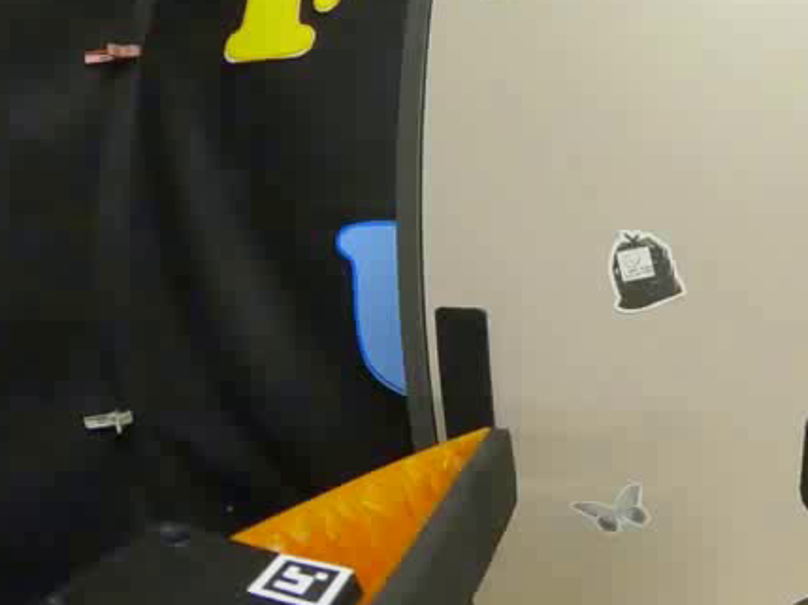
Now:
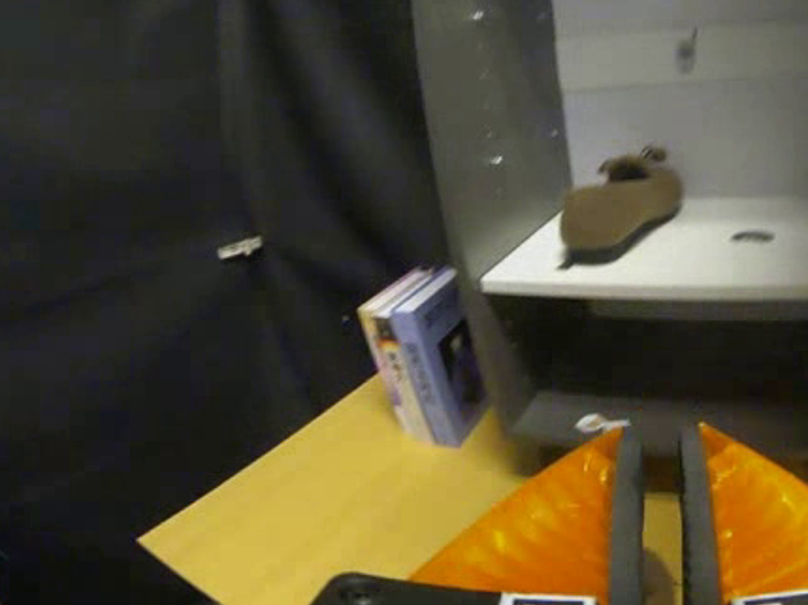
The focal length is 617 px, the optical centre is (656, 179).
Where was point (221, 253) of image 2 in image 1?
[87, 422]
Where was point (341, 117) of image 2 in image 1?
[232, 295]
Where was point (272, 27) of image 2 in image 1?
[164, 169]
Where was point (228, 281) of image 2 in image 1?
[89, 459]
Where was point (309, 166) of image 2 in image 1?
[190, 343]
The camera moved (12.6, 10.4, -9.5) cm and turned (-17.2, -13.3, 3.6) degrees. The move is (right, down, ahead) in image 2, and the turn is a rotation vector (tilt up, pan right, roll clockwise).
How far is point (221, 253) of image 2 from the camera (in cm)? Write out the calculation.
In image 1: (87, 422)
Lens distortion: too large to triangulate
Estimated depth ≈ 93.7 cm
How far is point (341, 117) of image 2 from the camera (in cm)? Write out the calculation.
In image 1: (232, 295)
Lens distortion: too large to triangulate
Estimated depth ≈ 96.9 cm
